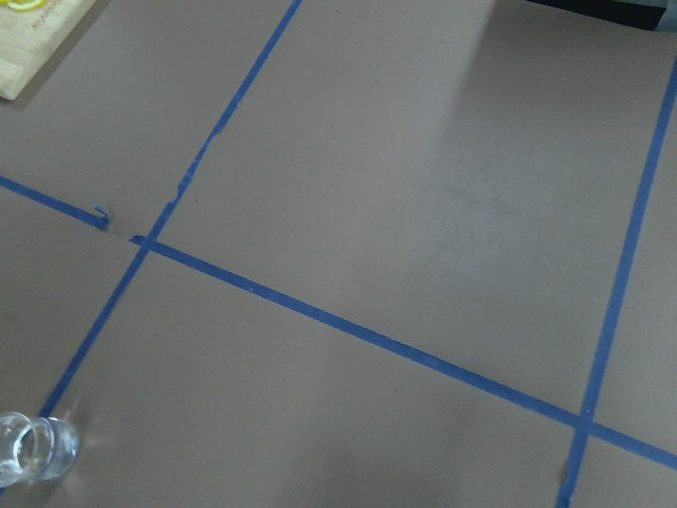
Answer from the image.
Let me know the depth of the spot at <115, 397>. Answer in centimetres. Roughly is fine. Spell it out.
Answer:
forty-one centimetres
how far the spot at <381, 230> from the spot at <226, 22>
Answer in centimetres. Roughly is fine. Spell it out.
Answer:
thirty-one centimetres
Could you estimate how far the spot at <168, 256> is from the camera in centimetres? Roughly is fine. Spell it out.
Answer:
forty-six centimetres
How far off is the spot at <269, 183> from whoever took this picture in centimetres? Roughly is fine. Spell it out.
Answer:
forty-eight centimetres
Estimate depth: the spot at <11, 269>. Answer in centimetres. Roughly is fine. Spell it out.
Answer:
forty-seven centimetres
